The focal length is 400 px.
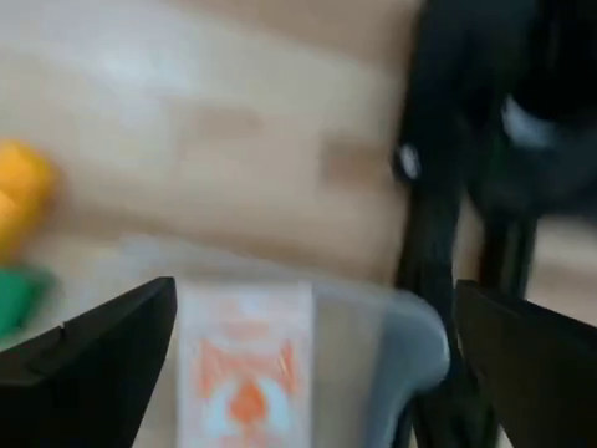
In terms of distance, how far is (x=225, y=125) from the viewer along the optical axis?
0.22 metres

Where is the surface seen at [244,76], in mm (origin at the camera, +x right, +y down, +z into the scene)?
(-30, -80, 219)

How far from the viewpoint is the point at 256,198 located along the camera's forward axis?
0.729ft

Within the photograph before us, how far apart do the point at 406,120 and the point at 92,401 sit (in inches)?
7.92

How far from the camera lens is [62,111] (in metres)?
0.20

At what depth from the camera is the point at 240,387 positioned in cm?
22.1

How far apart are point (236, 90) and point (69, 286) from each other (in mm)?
135

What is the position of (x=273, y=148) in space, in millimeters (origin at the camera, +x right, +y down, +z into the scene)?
(-14, -42, 224)

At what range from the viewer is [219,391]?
0.22 metres

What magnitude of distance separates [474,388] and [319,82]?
0.17m

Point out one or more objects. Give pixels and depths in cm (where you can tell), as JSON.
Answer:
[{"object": "black frame post", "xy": [440, 224], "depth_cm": 22.4}, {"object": "small clear container", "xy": [378, 342]}, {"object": "orange-and-white playing card", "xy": [244, 375], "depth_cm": 22.2}]

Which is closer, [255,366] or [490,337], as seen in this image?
[490,337]

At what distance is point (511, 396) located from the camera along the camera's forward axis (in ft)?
0.28

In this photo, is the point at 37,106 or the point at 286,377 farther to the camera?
the point at 286,377

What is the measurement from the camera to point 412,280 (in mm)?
228

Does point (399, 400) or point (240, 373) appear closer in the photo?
point (399, 400)

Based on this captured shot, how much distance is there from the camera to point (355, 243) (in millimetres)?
236

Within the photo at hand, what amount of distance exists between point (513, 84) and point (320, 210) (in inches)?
4.34
